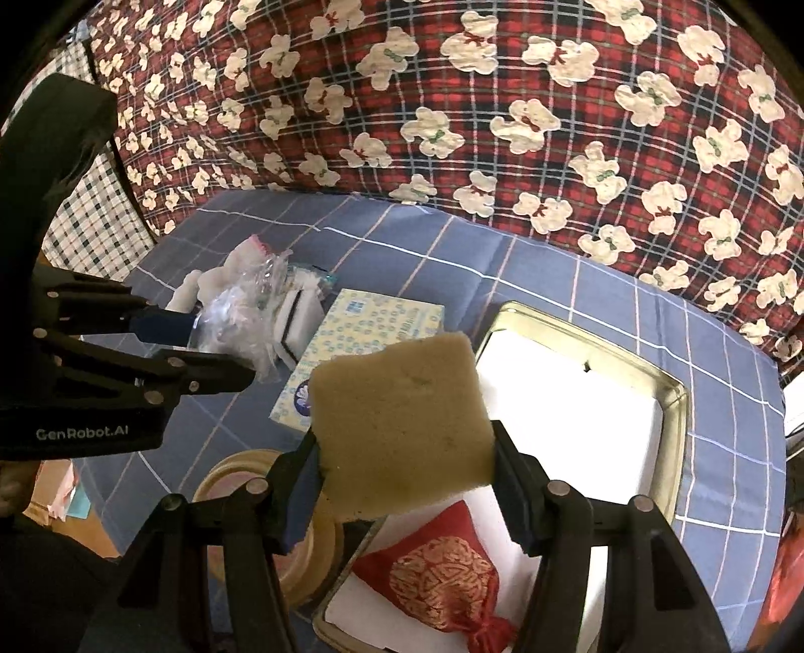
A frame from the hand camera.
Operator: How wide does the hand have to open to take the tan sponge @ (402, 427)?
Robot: 2 in
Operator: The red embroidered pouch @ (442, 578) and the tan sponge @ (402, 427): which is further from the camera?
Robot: the red embroidered pouch
